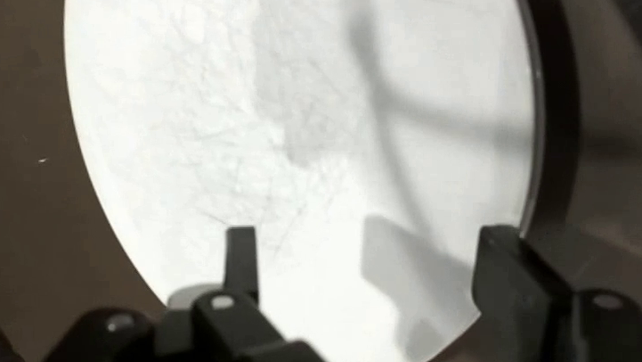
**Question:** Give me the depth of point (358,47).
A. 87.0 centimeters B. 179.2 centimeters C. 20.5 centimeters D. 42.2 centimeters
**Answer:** C. 20.5 centimeters

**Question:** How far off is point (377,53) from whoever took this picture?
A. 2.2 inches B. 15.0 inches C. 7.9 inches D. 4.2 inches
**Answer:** C. 7.9 inches

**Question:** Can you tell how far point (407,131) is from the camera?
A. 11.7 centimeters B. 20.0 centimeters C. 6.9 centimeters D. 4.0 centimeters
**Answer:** B. 20.0 centimeters

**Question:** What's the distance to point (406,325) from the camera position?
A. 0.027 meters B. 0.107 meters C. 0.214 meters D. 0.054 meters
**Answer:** C. 0.214 meters

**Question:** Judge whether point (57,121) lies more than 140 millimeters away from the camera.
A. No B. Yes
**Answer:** B. Yes

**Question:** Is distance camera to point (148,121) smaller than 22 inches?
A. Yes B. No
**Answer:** A. Yes

